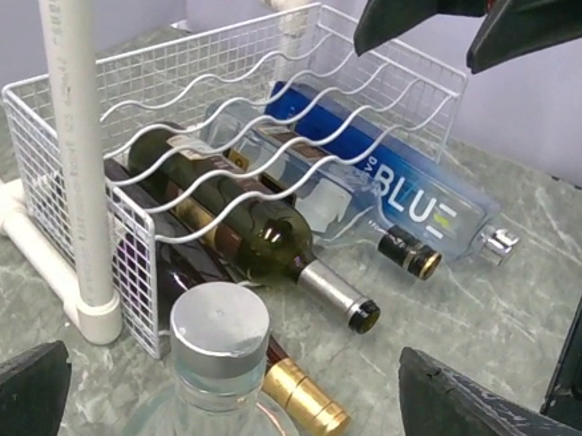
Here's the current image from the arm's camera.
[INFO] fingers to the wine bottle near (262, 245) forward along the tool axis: 25.8 centimeters
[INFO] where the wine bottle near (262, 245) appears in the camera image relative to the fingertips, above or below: above
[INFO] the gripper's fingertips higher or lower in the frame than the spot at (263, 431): higher
